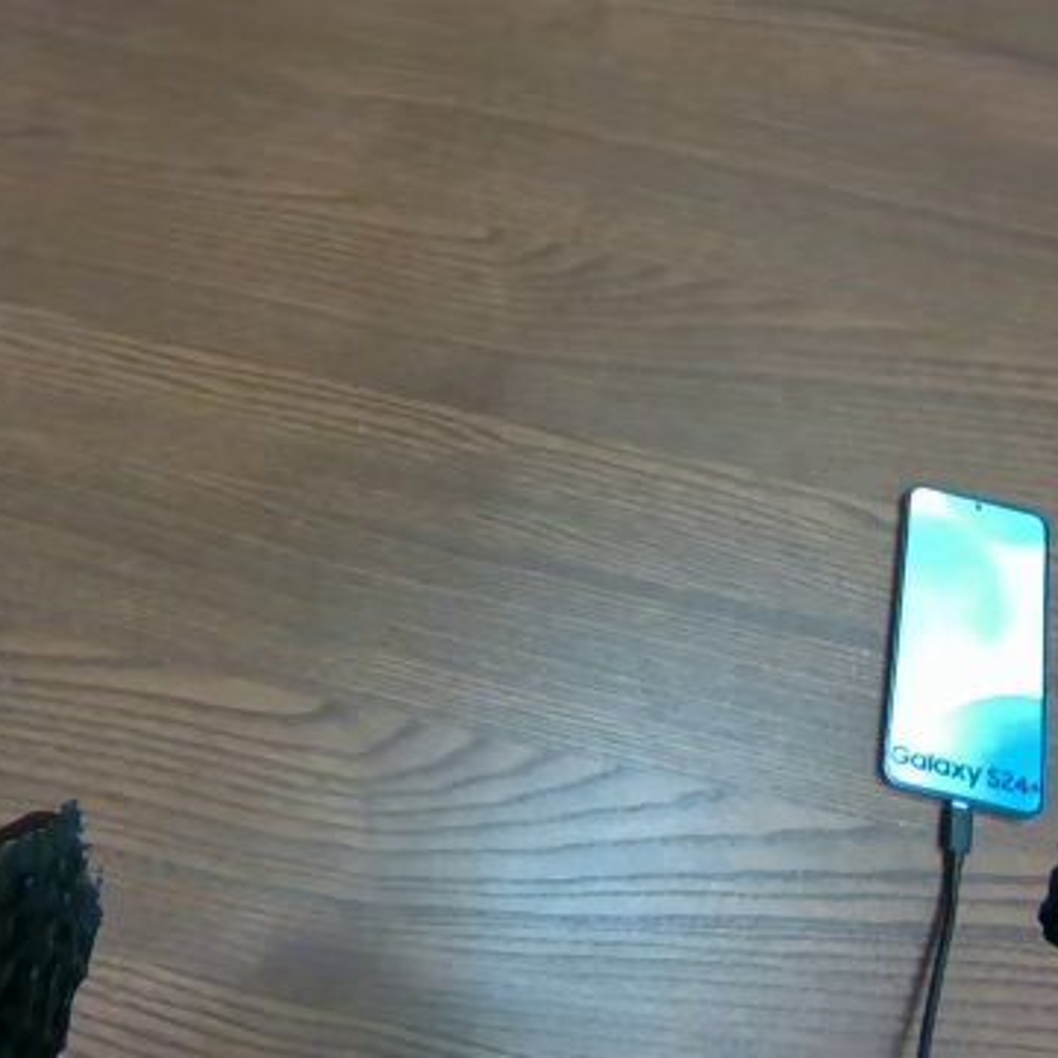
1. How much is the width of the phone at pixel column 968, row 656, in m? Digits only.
0.078
